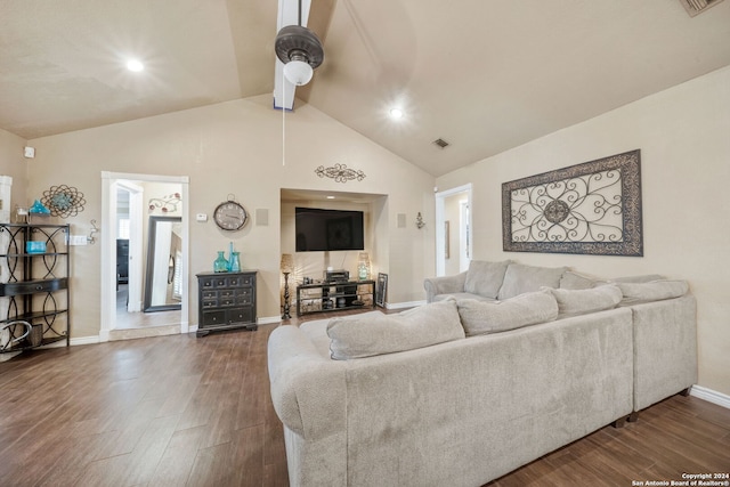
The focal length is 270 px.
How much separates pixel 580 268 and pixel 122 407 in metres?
4.45

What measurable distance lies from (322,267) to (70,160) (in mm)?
3771

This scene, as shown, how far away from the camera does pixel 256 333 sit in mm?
3803

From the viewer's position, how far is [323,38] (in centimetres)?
299

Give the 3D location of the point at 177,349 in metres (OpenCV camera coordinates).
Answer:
(-2.22, 1.26, 3.21)

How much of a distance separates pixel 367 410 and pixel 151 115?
4.59 m

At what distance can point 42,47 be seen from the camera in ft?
7.20

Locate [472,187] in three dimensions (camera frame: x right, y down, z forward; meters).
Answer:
(1.76, -0.91, 4.42)

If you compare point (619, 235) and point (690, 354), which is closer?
point (690, 354)

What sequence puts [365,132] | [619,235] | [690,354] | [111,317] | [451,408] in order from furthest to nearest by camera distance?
[365,132] → [111,317] → [619,235] → [690,354] → [451,408]

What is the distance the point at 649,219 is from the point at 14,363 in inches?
252

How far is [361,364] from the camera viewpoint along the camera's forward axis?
3.58 ft

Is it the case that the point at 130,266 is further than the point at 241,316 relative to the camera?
Yes

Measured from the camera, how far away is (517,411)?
1.37 m

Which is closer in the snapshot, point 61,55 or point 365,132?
point 61,55

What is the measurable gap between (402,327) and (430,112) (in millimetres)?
3264

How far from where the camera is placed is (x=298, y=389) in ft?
3.13

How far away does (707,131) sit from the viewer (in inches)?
82.5

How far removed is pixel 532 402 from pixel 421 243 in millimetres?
3921

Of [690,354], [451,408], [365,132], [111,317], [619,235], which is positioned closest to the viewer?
[451,408]

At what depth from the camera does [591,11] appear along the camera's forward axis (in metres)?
1.97

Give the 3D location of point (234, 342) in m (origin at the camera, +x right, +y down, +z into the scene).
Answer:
(-1.66, 1.26, 3.45)

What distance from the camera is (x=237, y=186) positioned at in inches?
160
